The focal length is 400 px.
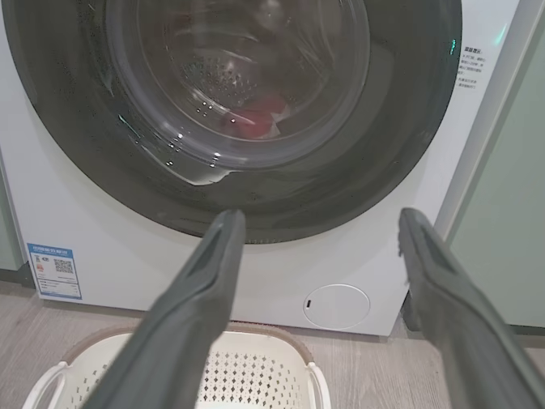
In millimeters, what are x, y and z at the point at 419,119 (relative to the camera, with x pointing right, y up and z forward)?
(168, 98, 438)

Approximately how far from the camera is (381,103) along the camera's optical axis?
1.460 ft

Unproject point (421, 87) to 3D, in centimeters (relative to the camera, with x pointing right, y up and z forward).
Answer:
(16.5, 13.0, 42.0)

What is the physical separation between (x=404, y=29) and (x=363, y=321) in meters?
0.50

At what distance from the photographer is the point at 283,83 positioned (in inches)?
19.76

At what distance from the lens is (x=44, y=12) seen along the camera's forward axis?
0.43 m

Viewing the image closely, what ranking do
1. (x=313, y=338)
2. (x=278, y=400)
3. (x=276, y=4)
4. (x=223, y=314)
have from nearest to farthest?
1. (x=223, y=314)
2. (x=276, y=4)
3. (x=278, y=400)
4. (x=313, y=338)

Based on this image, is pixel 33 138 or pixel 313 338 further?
pixel 313 338

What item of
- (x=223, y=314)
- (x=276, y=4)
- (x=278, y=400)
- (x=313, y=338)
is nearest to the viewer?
(x=223, y=314)

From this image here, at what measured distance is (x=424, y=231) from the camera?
9.1cm

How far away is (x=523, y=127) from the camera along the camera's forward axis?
1.562 ft

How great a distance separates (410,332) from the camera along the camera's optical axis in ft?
2.53

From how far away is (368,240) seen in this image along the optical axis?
0.60m

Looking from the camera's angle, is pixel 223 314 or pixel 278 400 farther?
pixel 278 400

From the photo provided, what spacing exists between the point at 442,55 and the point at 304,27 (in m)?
0.16

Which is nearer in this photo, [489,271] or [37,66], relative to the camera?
[37,66]

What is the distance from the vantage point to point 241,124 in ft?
1.79

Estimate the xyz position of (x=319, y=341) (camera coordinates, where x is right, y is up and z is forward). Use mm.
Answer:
(86, -246, 734)

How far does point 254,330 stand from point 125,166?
27.2 centimetres

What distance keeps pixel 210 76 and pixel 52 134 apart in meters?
0.20

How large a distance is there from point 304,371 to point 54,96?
44.5cm

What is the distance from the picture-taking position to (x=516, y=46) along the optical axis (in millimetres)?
423

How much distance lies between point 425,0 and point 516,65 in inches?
6.19
